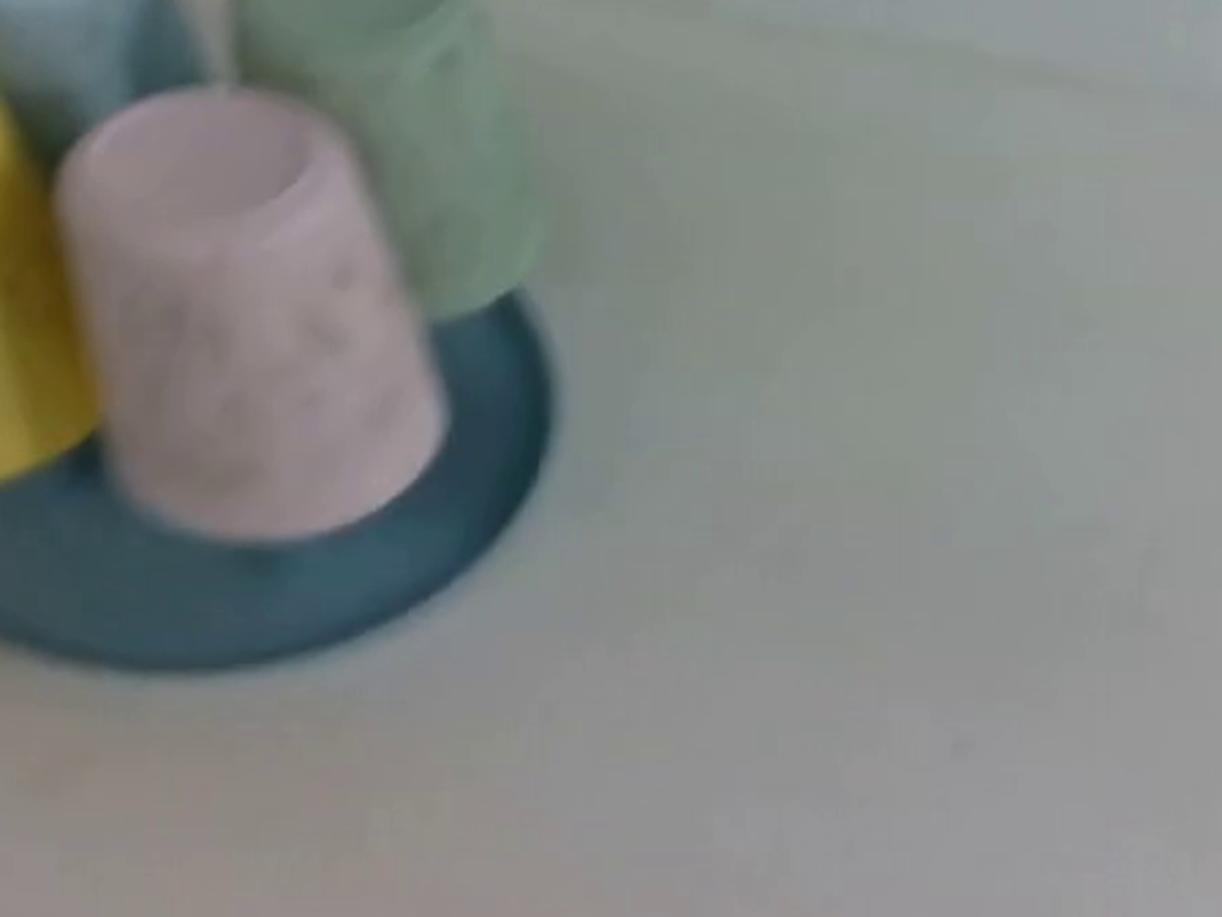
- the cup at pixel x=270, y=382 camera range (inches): 13.7
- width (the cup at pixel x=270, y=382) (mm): 64
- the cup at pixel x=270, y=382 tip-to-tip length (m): 0.100
